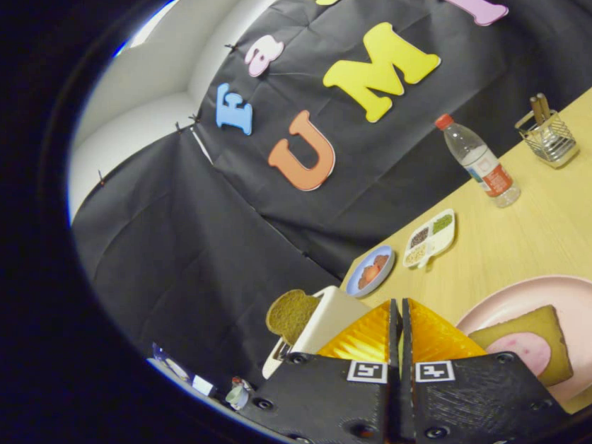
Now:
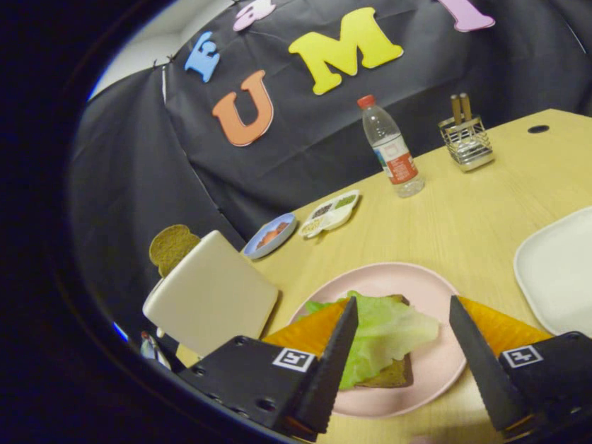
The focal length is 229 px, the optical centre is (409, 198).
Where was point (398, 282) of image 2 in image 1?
[543, 294]
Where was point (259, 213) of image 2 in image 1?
[347, 249]
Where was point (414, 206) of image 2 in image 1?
[520, 214]
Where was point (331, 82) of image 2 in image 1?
[382, 106]
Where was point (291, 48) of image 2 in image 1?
[325, 81]
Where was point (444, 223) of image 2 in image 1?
[563, 226]
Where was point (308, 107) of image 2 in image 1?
[367, 137]
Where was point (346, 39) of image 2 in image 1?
[379, 60]
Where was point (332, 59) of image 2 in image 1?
[373, 83]
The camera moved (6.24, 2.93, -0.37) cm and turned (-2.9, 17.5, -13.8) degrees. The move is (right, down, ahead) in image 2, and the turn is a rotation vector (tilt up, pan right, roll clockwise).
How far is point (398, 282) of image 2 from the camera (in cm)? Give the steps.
Same point in image 1: (543, 294)
Lens distortion: too large to triangulate
Depth ≈ 24.1 cm
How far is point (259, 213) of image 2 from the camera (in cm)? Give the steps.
Same point in image 1: (347, 249)
Lens distortion: too large to triangulate
Depth ≈ 86.7 cm
